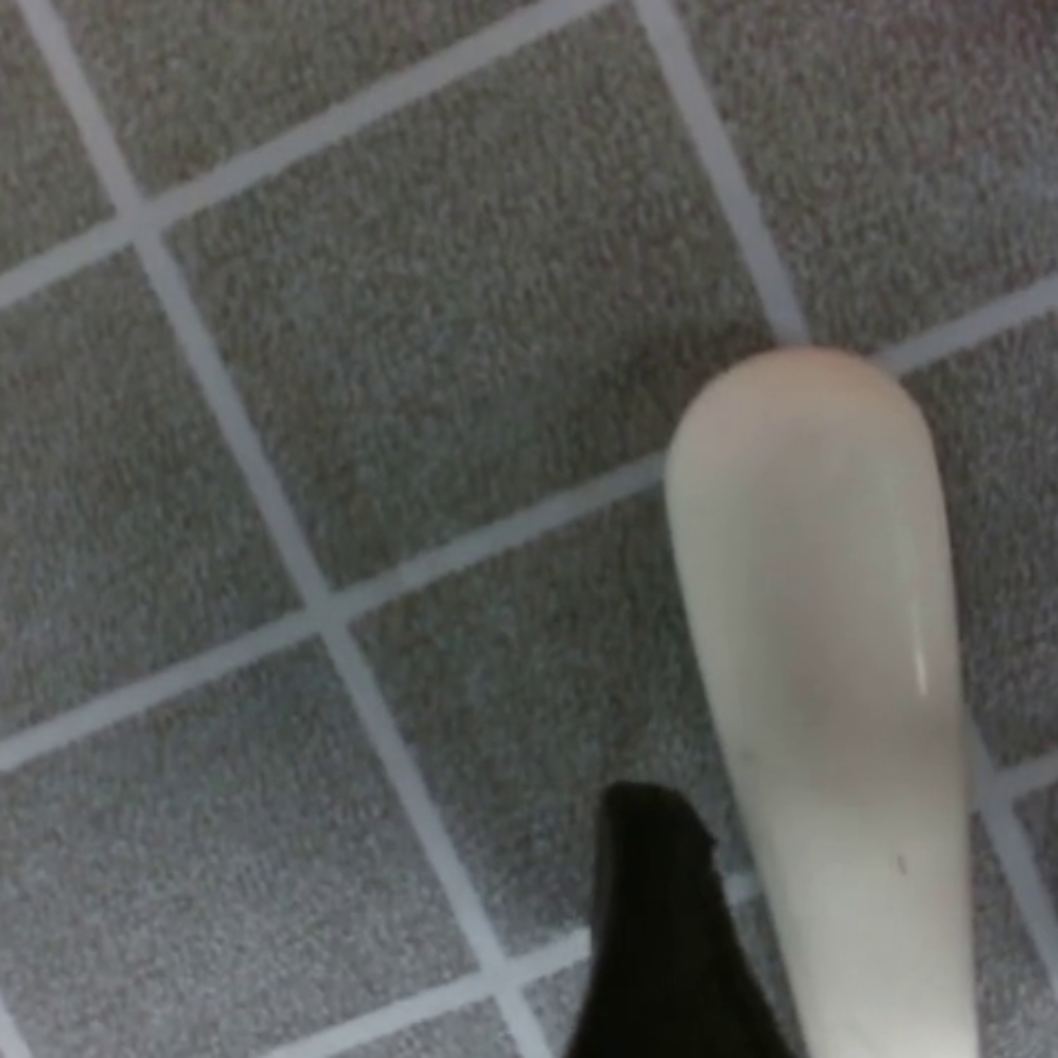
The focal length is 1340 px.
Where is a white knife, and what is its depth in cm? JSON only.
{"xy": [830, 705], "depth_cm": 11.6}
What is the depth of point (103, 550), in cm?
13.3
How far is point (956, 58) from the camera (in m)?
0.119
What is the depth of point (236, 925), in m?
0.137
